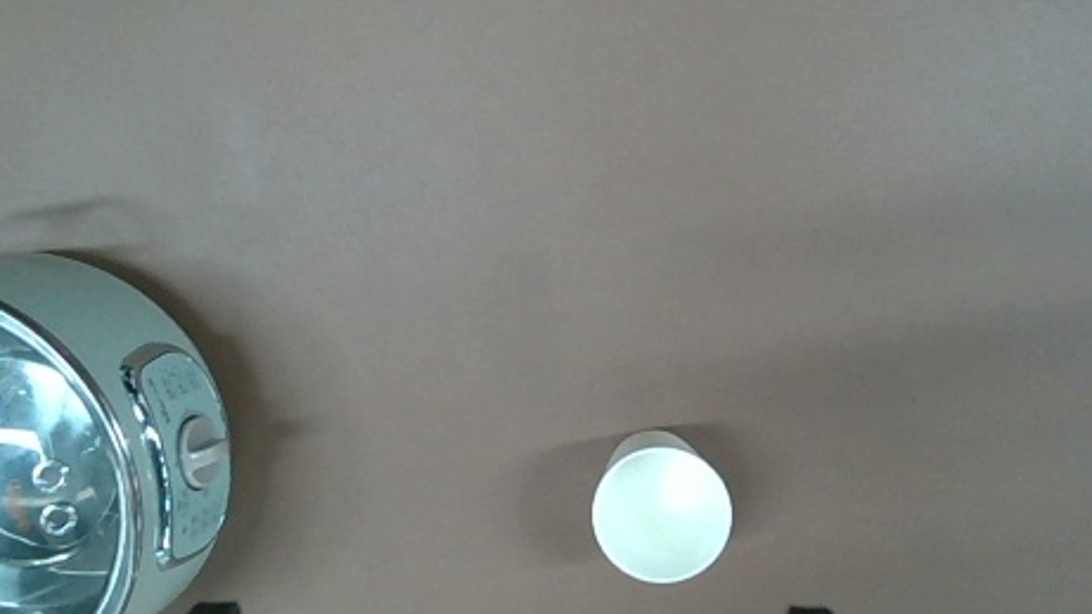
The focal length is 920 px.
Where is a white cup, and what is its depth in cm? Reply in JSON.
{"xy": [662, 513], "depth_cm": 50.3}
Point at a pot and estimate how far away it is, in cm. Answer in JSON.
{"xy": [20, 453], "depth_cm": 51.8}
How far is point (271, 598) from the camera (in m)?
0.60
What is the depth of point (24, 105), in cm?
57.0
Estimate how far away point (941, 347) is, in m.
0.57
